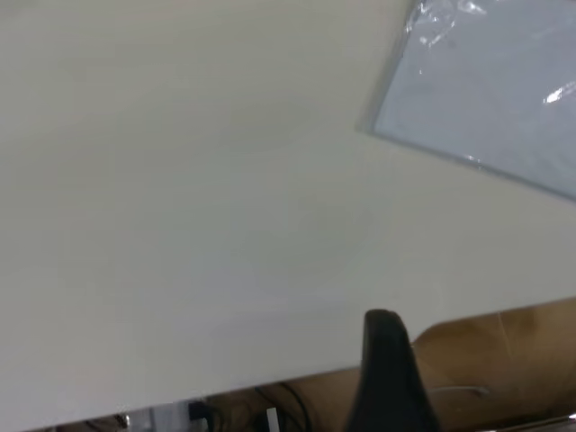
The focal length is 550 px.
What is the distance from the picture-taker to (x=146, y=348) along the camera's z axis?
0.54 m

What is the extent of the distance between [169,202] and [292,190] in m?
0.13

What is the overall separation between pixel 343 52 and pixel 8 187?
381 mm

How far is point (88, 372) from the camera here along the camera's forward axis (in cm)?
53.4

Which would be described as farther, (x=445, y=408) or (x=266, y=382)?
(x=445, y=408)

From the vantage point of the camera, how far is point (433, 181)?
1.834 feet

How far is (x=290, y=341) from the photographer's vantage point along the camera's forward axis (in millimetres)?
530

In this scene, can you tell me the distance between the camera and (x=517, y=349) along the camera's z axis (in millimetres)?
1347

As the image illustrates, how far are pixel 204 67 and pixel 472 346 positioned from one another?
103.3 cm

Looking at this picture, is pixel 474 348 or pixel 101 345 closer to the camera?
pixel 101 345

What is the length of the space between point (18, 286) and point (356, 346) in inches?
21.08

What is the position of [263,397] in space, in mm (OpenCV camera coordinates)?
(-75, 426, 1348)

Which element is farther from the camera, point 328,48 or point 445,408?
point 445,408

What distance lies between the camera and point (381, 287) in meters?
0.54

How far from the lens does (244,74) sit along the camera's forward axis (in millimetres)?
596

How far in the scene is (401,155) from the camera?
0.57 m

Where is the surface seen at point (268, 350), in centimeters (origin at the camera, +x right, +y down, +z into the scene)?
(-2.4, 12.3, 52.9)

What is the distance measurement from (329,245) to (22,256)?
31.2 centimetres

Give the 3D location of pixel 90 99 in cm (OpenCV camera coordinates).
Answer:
(-21.9, -13.3, 59.9)

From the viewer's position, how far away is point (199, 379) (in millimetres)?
526

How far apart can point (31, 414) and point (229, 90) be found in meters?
0.38
